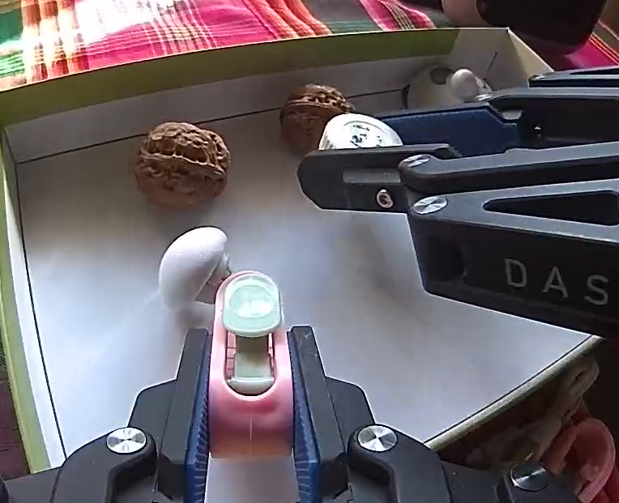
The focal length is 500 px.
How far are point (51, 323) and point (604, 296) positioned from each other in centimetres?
13.8

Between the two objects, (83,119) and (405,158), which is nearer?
(405,158)

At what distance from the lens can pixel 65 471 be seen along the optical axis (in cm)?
6.6

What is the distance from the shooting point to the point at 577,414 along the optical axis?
0.492ft

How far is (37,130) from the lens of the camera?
0.505 feet

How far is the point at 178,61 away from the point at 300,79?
0.05m

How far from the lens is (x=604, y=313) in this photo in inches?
2.70

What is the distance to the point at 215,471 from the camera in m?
0.12

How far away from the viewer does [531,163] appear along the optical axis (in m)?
0.10

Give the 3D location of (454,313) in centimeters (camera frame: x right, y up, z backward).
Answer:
(5.0, -2.1, -16.5)

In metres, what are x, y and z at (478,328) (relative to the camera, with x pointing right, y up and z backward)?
(0.058, -0.027, -0.164)

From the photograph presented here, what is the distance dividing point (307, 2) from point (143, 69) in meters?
0.15

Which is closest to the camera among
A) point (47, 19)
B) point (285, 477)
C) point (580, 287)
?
point (580, 287)

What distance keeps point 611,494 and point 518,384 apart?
58mm

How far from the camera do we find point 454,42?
0.711 feet

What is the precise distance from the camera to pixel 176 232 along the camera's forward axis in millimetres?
160

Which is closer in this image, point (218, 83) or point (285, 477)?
point (285, 477)

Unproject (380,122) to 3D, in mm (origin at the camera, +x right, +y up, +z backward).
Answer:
(25, 43, -164)

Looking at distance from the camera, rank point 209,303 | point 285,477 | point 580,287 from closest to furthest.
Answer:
point 580,287 < point 285,477 < point 209,303

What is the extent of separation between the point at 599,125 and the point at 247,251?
0.385 ft

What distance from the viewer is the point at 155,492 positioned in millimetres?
70

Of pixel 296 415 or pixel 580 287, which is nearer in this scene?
pixel 580 287

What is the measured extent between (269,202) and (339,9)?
16.2 centimetres
